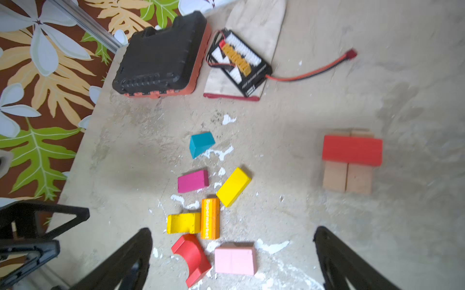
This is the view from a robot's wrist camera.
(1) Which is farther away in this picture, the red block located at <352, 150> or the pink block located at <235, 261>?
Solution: the pink block
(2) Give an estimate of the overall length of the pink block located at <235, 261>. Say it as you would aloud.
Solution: six centimetres
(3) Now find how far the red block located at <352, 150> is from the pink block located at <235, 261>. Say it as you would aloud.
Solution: twenty-one centimetres
